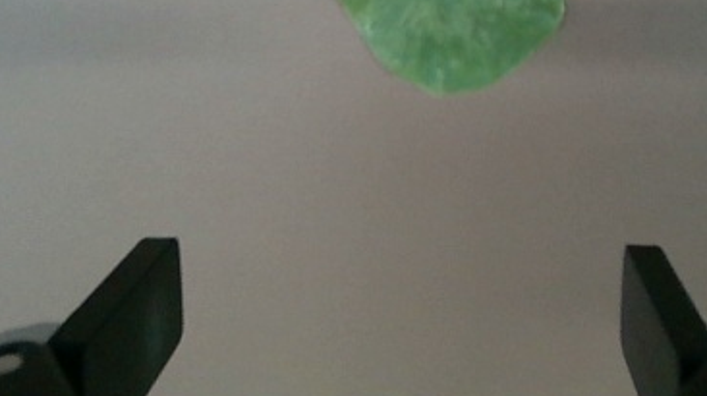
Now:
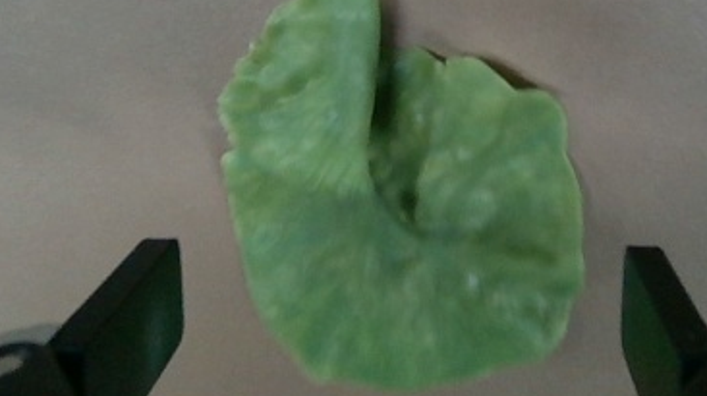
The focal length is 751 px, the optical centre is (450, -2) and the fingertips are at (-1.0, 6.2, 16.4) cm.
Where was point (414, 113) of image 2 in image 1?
out of view
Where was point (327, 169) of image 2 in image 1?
out of view
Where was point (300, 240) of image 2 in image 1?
[393, 14]
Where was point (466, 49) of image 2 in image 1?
out of view
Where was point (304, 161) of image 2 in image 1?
out of view
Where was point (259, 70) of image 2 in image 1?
out of view
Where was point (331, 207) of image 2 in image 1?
out of view
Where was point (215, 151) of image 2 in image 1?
out of view
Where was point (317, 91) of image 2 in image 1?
out of view
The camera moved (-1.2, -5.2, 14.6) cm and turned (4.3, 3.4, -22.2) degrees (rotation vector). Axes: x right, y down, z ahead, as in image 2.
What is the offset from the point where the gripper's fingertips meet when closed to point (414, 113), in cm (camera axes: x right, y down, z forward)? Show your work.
In image 1: out of view, so can't triangulate
Depth ≈ 21.2 cm
Right of the camera = (x − centre x) × depth / focal length = (414 − 450) × 21.2 / 751 = -1.0 cm
Down from the camera = (y − centre y) × depth / focal length = (113 − (-2)) × 21.2 / 751 = 3.2 cm
Offset = (right, down, depth) − fingertips = (-1.0, 3.2, 21.2) − (-1.0, 6.2, 16.4) = (0.0, -3.0, 4.8) cm
Between the fingers? no
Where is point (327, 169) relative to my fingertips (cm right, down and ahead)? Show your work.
In image 1: out of view, so can't triangulate
Depth ≈ 20.9 cm
Right of the camera = (x − centre x) × depth / focal length = (327 − 450) × 20.9 / 751 = -3.4 cm
Down from the camera = (y − centre y) × depth / focal length = (169 − (-2)) × 20.9 / 751 = 4.8 cm
Offset = (right, down, depth) − fingertips = (-3.4, 4.8, 20.9) − (-1.0, 6.2, 16.4) = (-2.4, -1.4, 4.5) cm
Between the fingers? no
